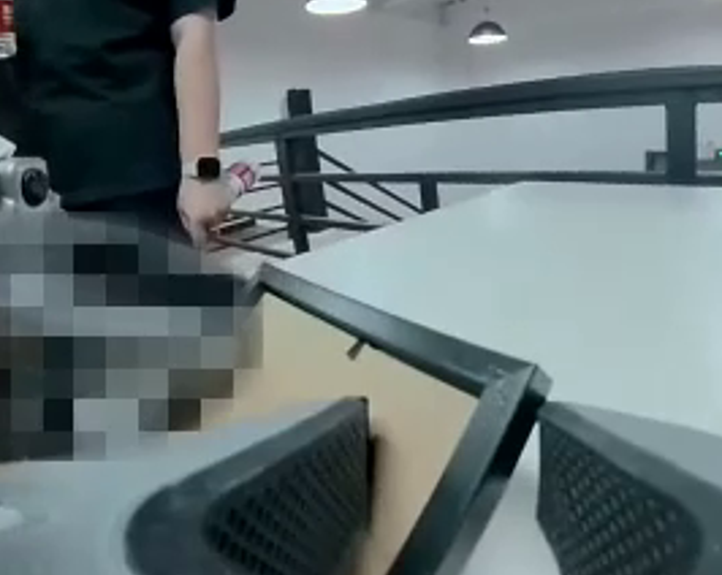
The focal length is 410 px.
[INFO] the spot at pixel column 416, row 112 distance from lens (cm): 105
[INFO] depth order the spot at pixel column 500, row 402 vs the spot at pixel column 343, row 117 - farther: spot at pixel column 343, row 117
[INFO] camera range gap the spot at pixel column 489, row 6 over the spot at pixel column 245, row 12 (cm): 122
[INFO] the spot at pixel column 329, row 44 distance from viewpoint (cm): 432
